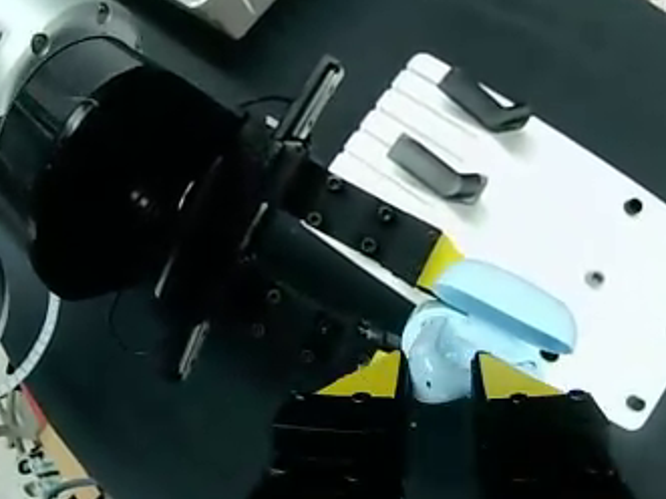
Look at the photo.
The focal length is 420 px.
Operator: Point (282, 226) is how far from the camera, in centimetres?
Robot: 32 cm
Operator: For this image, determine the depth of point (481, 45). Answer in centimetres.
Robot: 29 cm
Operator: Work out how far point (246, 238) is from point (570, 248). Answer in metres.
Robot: 0.22 m
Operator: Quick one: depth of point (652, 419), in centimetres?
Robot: 23 cm
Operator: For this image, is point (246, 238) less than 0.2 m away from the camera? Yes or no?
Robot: yes
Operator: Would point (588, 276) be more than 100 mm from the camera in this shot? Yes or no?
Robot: yes
